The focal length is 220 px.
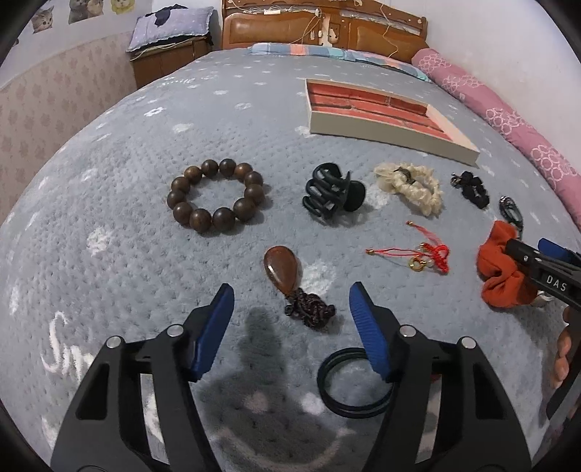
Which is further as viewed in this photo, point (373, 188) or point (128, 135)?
point (128, 135)

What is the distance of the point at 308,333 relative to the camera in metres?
0.129

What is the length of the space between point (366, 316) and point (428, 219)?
0.168 m

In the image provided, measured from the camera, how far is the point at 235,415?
3.45 inches

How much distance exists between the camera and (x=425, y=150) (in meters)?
0.299

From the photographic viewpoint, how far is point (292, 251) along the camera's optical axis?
170mm

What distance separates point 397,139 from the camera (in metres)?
0.292

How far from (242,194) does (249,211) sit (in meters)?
0.035

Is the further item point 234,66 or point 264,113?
point 234,66

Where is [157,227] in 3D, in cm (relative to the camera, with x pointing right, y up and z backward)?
(-11.5, 0.3, -17.1)

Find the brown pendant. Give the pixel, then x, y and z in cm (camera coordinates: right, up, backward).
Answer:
[282, 269], at (-0.5, -2.5, -14.9)

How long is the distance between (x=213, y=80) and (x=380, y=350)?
73.3cm

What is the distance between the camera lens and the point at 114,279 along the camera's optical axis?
133 millimetres

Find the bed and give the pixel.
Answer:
[127,182]

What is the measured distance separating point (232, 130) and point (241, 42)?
5.439ft

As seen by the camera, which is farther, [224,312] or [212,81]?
[212,81]

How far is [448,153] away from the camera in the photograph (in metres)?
0.294

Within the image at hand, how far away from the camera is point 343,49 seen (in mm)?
1134

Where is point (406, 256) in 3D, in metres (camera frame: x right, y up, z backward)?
(0.099, -0.021, -0.172)
